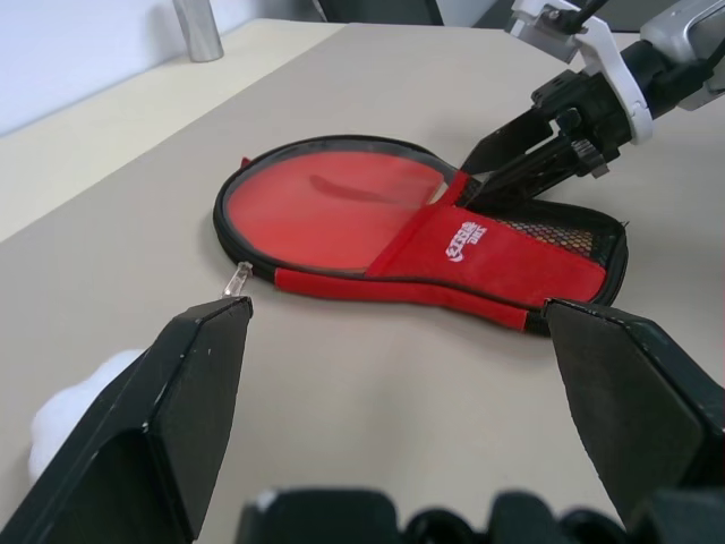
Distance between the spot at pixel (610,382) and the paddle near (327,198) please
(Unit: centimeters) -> Approximately 27.2cm
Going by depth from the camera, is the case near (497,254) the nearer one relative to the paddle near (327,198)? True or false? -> True
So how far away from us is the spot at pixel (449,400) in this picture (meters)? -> Approximately 0.205m
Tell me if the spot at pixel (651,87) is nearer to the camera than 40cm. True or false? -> True
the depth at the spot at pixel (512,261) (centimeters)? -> Approximately 25.2cm
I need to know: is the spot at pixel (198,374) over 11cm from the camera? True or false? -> False
